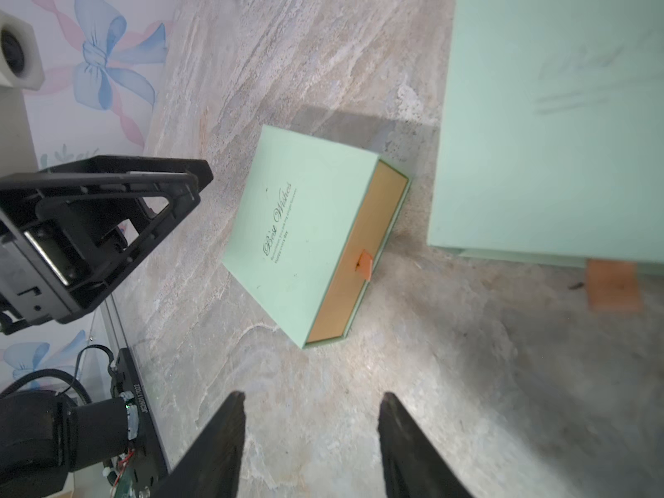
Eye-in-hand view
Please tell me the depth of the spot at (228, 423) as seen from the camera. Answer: Approximately 7.7 cm.
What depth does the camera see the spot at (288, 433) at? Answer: Approximately 18.3 cm.
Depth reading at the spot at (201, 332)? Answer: Approximately 26.4 cm.
